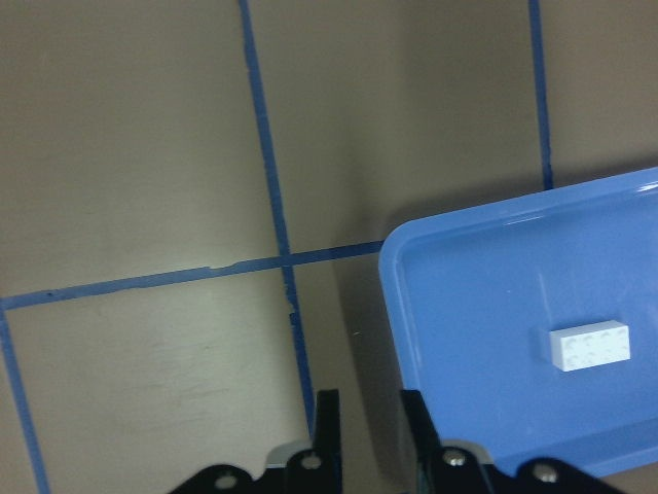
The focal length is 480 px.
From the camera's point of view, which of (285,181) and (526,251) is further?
(526,251)

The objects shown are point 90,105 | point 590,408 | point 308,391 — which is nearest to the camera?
point 90,105

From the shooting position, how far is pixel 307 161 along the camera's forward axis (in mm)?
404

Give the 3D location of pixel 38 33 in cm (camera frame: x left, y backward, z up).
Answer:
(23.0, -37.2, 16.9)

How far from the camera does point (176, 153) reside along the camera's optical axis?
39.3 centimetres

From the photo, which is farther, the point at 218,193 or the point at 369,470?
the point at 369,470

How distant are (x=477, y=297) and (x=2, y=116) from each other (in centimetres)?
42.5

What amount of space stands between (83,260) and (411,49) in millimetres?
326

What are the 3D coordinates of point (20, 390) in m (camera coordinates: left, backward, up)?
(0.265, -0.405, -0.121)

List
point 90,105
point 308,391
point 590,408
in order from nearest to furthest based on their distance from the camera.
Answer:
point 90,105
point 308,391
point 590,408

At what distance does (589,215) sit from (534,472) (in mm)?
387

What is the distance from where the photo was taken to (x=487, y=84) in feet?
1.348

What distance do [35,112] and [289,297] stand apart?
9.96 inches

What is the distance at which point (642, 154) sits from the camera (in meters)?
0.432

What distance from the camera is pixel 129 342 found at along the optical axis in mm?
408

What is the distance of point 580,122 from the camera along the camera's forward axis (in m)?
0.423

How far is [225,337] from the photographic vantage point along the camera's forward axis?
0.416m

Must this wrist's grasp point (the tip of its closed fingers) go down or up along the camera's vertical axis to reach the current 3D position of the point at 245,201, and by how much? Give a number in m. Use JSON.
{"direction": "up", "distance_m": 0.098}

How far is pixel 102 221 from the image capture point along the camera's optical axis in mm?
394

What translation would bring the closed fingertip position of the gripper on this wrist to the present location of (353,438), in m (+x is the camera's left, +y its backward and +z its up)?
(-0.007, -0.278, -0.117)

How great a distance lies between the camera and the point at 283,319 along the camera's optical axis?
0.418 metres

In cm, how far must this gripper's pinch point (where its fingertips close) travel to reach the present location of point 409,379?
26.3

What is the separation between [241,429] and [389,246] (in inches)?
8.31

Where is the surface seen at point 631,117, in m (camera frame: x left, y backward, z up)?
(-0.269, -0.427, 0.118)

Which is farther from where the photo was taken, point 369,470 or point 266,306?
point 369,470

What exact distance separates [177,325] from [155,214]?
3.80 inches

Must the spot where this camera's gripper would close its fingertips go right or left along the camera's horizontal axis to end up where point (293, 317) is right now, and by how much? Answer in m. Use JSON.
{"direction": "left", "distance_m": 0.046}
